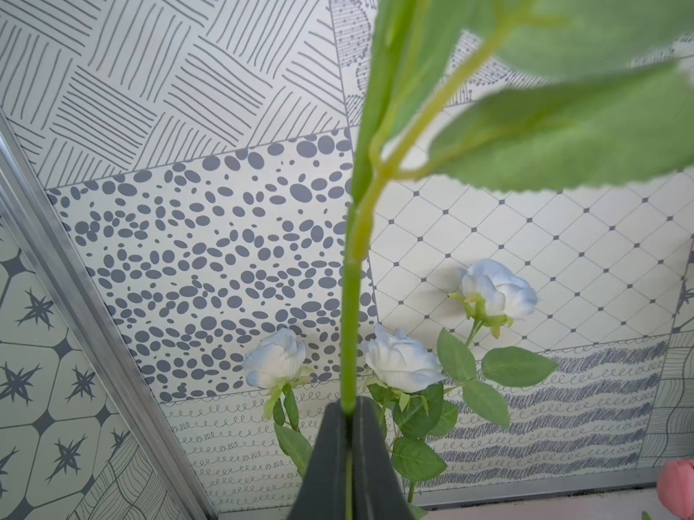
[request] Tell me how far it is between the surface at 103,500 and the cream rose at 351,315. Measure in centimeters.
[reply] Approx. 56.4 centimeters
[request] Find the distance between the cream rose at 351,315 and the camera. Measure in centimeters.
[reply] Approx. 6.7 centimeters
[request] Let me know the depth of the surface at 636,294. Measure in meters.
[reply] Approx. 0.401 meters
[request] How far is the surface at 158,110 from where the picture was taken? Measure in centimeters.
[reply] Approx. 32.4 centimeters
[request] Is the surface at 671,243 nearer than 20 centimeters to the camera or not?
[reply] No
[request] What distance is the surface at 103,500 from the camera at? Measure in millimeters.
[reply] Approx. 409 millimeters
